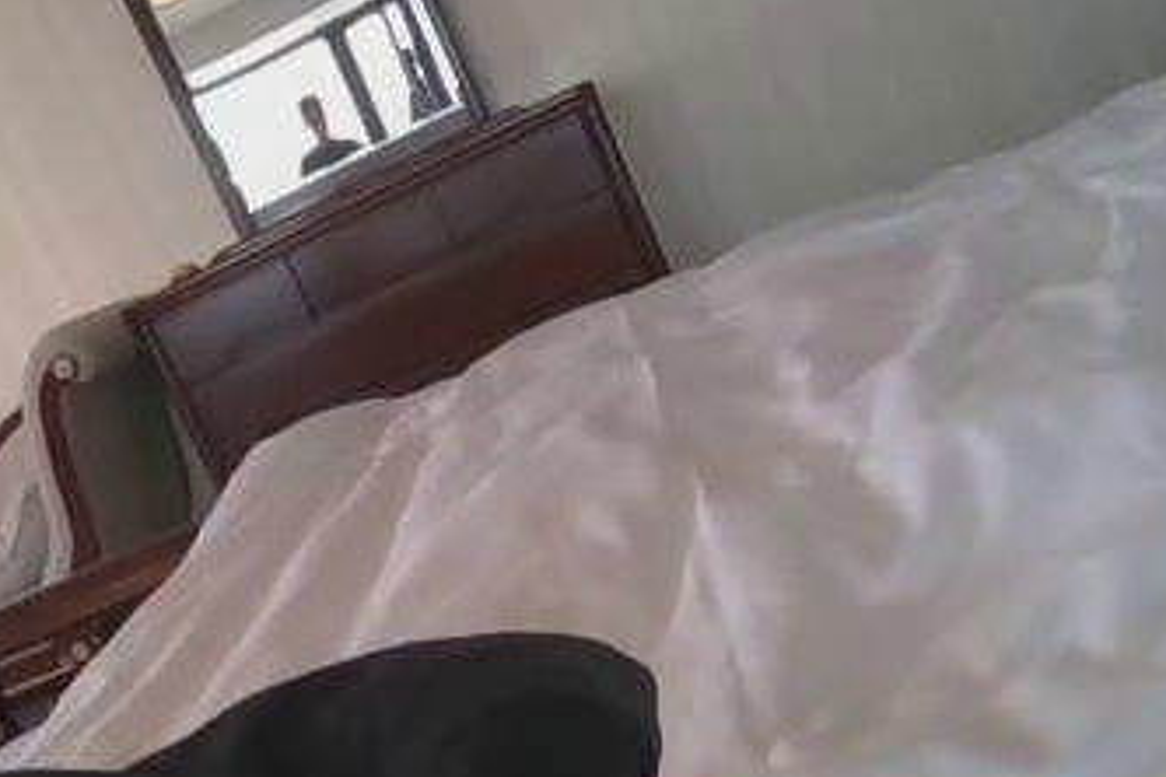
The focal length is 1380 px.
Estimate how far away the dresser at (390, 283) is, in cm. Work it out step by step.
Physical span: about 113.3 cm
Endpoints: (168, 389), (627, 172)
Span in the image = sqrt((627 - 168)^2 + (389 - 172)^2) = 508 px
Distance = focal length * physical span / span in the image = 1380 * 113.3 / 508 = 307.8 cm
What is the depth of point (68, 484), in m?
3.00
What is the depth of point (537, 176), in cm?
295.4
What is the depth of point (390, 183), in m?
2.99
